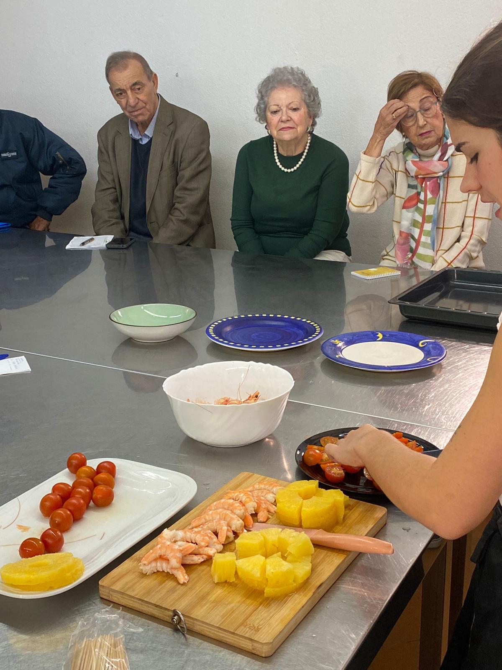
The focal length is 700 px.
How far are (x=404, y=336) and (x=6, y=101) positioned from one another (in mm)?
4449

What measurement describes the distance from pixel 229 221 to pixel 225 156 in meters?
0.42

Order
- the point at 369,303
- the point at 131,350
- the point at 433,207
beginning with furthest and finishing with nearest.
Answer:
the point at 433,207
the point at 369,303
the point at 131,350

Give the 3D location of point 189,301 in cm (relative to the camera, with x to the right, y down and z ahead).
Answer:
(-19, -10, 218)

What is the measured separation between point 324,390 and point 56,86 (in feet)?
13.9

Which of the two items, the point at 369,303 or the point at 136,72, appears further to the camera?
the point at 136,72

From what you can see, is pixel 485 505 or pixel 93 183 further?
pixel 93 183

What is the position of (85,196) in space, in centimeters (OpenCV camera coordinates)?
(-120, -101, 513)

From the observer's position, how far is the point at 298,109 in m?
3.34

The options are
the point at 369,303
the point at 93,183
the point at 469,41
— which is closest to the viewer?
the point at 369,303

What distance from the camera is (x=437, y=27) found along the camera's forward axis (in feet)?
12.0

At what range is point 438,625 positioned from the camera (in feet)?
4.10

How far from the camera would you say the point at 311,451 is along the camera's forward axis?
1104 mm

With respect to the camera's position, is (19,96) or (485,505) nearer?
(485,505)

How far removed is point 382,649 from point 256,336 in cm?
87

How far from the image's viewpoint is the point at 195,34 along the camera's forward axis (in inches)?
171

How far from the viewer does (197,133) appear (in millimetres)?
4016

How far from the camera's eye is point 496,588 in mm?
1012

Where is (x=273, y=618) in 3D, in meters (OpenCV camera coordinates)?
(0.02, 0.31, 0.77)

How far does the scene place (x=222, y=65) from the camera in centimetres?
434

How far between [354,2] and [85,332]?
9.29ft

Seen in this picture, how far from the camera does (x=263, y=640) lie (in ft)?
2.41

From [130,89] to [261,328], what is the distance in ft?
8.19
